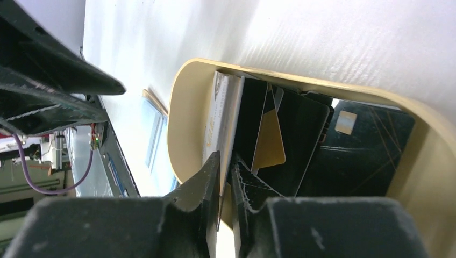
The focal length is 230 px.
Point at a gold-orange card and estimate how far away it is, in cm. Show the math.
Location: (269, 142)
Edge pixels: (261, 122), (269, 166)
Size in the image = sqrt((269 - 261)^2 + (166 - 122)^2) = 45 px
Actual size: about 3.0 cm
Depth = focal length * actual size / size in the image = 230 * 3.0 / 45 = 15.3 cm
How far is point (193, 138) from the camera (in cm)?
22.2
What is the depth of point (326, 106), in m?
0.126
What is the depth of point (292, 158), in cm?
14.2
